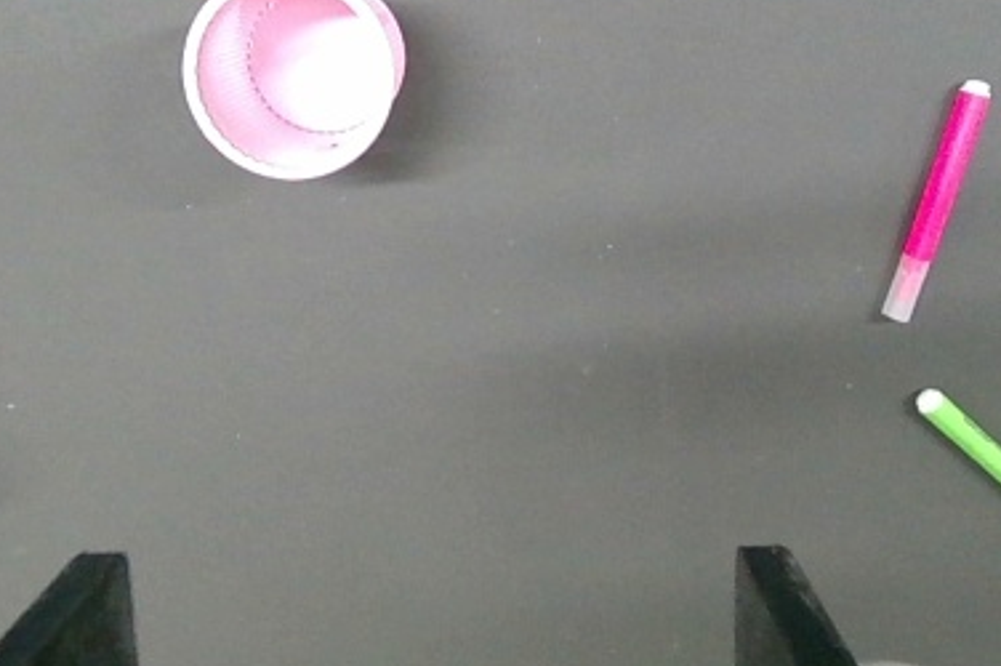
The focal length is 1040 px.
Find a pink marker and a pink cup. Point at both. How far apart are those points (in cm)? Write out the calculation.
Pink marker: at (970, 107), depth ≈ 53.3 cm
Pink cup: at (296, 54), depth ≈ 52.7 cm
Difference across the image ≈ 34.9 cm
Depth difference = 53.3 - 52.7 = 0.6 cm
Total distance = √(difference across the image² + depth difference²) = √(34.9² + 0.6²) = 34.9 cm
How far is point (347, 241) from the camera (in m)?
0.557
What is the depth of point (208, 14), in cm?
43.2
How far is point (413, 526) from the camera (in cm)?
59.8
